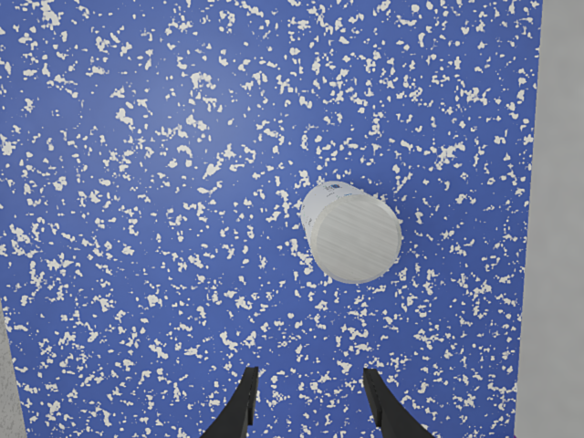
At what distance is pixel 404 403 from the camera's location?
0.437 m

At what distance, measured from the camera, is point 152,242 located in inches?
15.47

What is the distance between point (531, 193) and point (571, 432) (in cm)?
81.1

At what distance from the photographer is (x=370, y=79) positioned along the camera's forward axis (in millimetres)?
373

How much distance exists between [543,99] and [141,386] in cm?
118.8

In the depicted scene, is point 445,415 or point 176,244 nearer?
point 176,244

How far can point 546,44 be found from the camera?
3.424ft

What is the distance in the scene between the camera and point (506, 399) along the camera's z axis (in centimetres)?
44.2

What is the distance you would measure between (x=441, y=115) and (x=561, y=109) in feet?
3.084

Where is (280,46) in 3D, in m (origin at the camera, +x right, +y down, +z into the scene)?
(-0.011, -0.161, 0.364)

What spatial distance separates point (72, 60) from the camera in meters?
0.359

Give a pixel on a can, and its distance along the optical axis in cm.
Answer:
(349, 232), 27.3 cm

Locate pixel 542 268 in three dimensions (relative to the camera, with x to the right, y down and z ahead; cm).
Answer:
(74.7, 14.8, 115.9)

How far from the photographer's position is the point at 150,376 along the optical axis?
41.9 centimetres

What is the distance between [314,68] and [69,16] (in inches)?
8.94

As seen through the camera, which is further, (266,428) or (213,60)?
(266,428)

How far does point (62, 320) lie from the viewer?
40.4 cm
